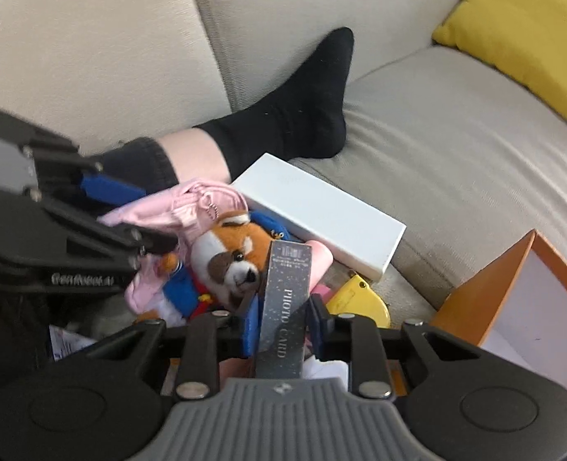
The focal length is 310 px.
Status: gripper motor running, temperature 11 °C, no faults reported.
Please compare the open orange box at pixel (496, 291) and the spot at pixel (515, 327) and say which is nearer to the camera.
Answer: the open orange box at pixel (496, 291)
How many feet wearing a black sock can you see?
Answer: You can see one foot in a black sock.
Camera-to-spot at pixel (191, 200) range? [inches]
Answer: 8.5 in
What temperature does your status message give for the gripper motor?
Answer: 11 °C
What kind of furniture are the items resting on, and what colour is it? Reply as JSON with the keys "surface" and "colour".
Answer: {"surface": "couch", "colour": "light grey"}
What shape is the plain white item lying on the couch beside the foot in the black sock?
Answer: A flat rectangular box
